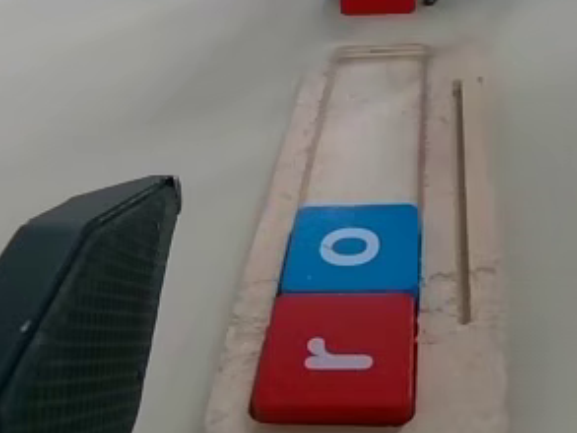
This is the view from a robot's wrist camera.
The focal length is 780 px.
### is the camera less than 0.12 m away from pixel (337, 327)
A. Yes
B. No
B.

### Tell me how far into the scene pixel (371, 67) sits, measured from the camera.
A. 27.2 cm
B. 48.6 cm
A.

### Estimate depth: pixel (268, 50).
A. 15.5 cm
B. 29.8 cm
B.

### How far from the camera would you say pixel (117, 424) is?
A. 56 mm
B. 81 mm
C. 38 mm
B.

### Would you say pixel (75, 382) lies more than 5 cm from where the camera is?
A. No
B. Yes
B.

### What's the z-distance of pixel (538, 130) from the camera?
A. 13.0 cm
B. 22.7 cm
B.

